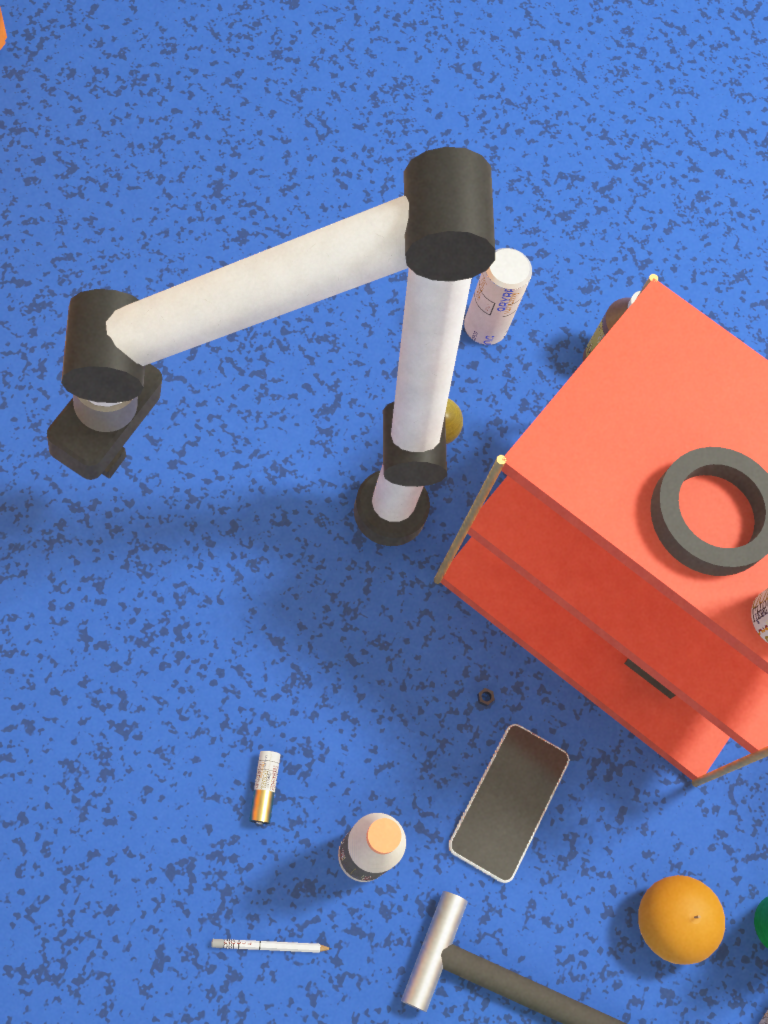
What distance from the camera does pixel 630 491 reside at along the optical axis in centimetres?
105.4

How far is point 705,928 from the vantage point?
1.180 metres

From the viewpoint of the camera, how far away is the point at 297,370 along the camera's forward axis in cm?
142.8

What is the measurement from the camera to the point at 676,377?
1101 mm

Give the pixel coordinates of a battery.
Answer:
(264, 787)

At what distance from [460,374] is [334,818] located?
0.535 meters

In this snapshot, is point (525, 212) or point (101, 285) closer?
point (101, 285)

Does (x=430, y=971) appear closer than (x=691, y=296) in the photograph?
Yes

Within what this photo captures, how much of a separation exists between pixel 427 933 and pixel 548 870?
0.471 feet

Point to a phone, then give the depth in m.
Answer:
(509, 803), 1.268 m

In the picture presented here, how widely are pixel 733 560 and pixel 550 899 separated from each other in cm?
43.8

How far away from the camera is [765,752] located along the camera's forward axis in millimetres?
1133

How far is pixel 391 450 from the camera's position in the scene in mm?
1176

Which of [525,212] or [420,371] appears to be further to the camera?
[525,212]

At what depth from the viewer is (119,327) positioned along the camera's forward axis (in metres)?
0.932

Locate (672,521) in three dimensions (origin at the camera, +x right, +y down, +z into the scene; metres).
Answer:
(0.240, 0.008, 1.021)

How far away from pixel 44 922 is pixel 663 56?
52.35 inches

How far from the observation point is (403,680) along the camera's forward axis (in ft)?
4.296

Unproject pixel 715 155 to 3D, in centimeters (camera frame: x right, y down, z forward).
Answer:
(43.7, -47.0, 162.0)
